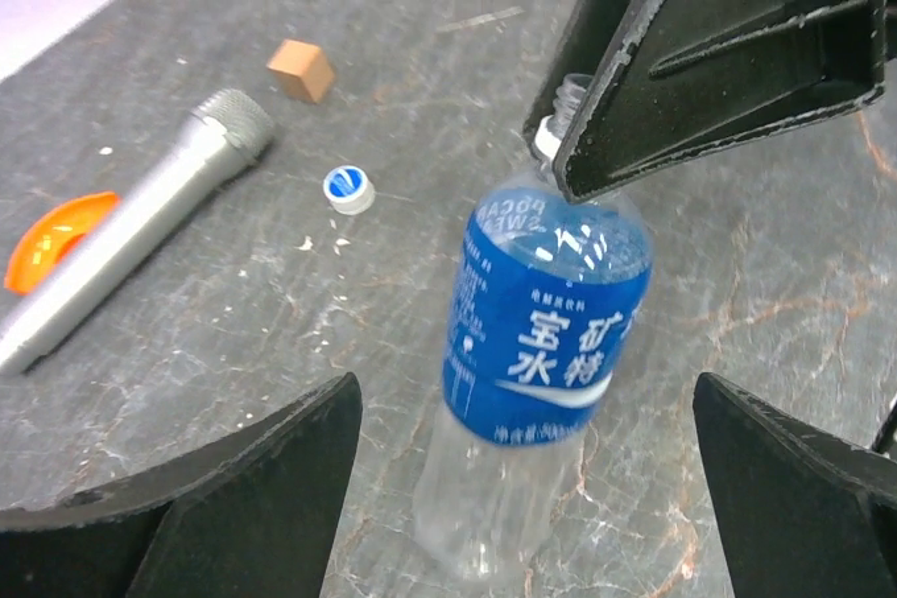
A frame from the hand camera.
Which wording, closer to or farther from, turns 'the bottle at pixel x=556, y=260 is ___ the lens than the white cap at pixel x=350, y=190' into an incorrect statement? Farther from
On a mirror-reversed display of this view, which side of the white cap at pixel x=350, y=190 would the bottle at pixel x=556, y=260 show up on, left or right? Left
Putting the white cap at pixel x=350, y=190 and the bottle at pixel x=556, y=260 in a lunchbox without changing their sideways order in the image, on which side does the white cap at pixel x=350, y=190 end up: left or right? Left
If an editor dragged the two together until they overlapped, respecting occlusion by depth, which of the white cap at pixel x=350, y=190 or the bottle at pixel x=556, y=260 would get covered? The white cap
